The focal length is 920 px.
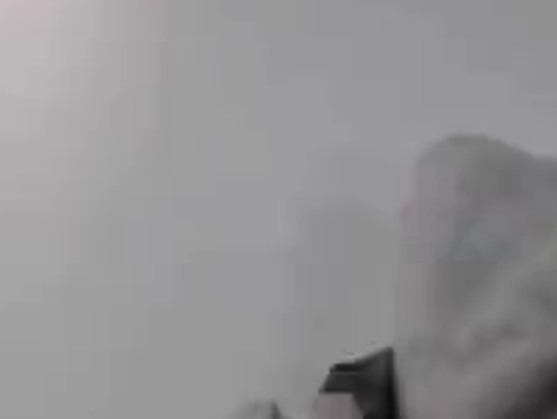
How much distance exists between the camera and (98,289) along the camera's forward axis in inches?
9.81

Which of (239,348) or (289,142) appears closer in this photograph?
(239,348)

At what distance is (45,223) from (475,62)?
0.20 meters

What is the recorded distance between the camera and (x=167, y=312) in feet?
0.81

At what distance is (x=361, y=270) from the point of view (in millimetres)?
271

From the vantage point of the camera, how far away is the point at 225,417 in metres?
0.22

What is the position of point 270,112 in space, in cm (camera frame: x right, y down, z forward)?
(-0.2, -3.5, 33.1)

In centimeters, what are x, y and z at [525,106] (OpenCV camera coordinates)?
(10.2, -4.2, 36.5)

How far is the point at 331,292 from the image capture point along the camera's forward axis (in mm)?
261

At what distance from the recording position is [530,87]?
382 millimetres

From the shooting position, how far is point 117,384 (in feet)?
0.74

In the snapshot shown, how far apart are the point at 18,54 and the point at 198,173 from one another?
0.09m

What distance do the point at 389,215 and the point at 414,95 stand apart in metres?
0.08

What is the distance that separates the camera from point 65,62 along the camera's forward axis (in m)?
0.34

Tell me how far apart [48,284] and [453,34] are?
0.23 m

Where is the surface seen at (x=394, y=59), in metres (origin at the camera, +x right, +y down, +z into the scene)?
(0.049, -0.063, 0.378)

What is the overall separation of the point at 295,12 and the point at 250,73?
0.06 m

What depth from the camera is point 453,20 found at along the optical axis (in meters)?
0.42

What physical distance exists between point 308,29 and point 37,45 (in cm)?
10.9
